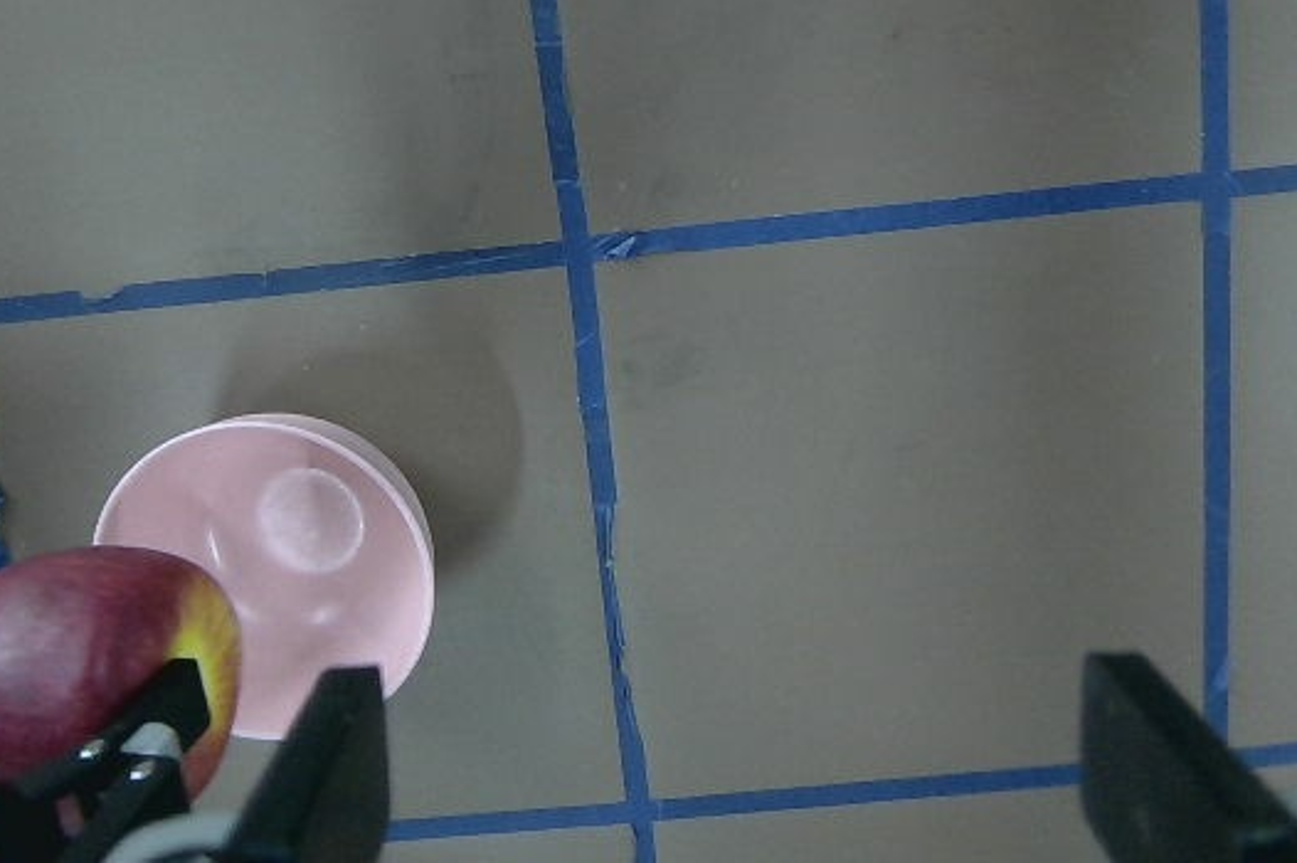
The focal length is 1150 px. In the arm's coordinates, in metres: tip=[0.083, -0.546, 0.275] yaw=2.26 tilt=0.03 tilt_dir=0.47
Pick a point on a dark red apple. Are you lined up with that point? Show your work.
Dark red apple: at (30, 664)
Spot straight below the gripper: (683, 329)
Error right in the image ≈ -0.173 m
Error up in the image ≈ -0.058 m
Image right, in the arm's axes = (cos(yaw), sin(yaw)) = (cos(2.26), sin(2.26)) = (-0.636, 0.772)
Image up, in the arm's axes = (-sin(yaw), cos(yaw)) = (-0.772, -0.636)
Move = error right * image right + error up * image up = -0.173 * (-0.636, 0.772) + (-0.058) * (-0.772, -0.636) = (0.155, -0.097) m
Target = tip + move = (0.083, -0.546) + (0.155, -0.097) = (0.238, -0.643) m
Distance to move = sqrt(0.155^2 + (-0.097)^2) = 0.183 m
Lined up (within 0.02 m)? 0.183 >= 0.02, so no
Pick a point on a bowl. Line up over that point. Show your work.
Bowl: at (287, 506)
Spot straight below the gripper: (683, 329)
Error right in the image ≈ -0.157 m
Error up in the image ≈ -0.069 m
Image right, in the arm's axes = (cos(yaw), sin(yaw)) = (cos(2.26), sin(2.26)) = (-0.636, 0.772)
Image up, in the arm's axes = (-sin(yaw), cos(yaw)) = (-0.772, -0.636)
Move = error right * image right + error up * image up = -0.157 * (-0.636, 0.772) + (-0.069) * (-0.772, -0.636) = (0.153, -0.077) m
Target = tip + move = (0.083, -0.546) + (0.153, -0.077) = (0.236, -0.623) m
Distance to move = sqrt(0.153^2 + (-0.077)^2) = 0.171 m
Lined up before moving (within 0.02 m)? 0.171 >= 0.02, so no
